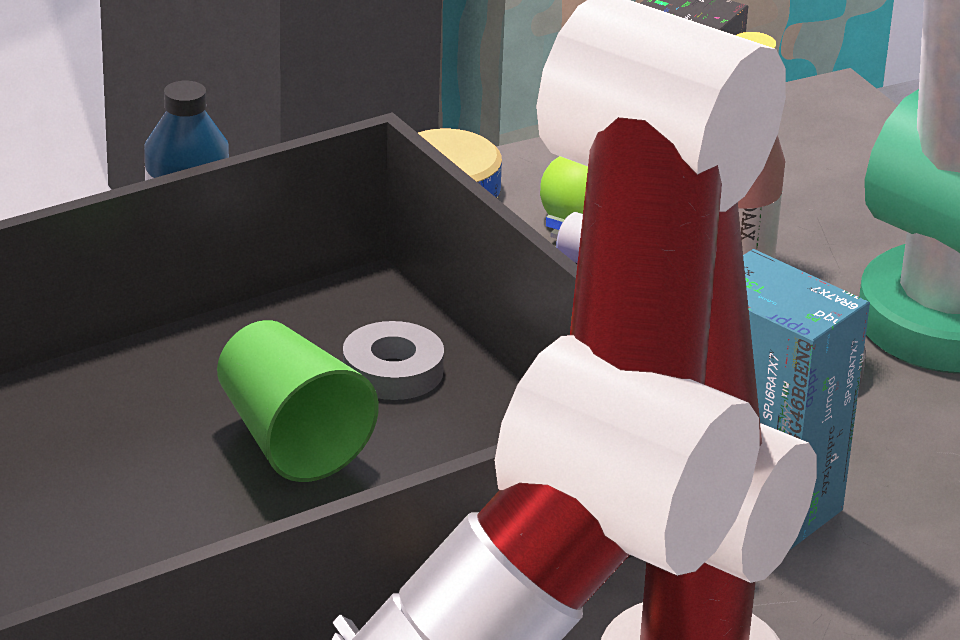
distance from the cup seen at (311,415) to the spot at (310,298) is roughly 0.17 meters
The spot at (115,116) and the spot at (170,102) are 1.58 meters apart.
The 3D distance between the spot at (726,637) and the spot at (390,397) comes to 0.39 meters.
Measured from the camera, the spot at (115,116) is 3.57 meters away.
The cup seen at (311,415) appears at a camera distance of 1.92 meters.
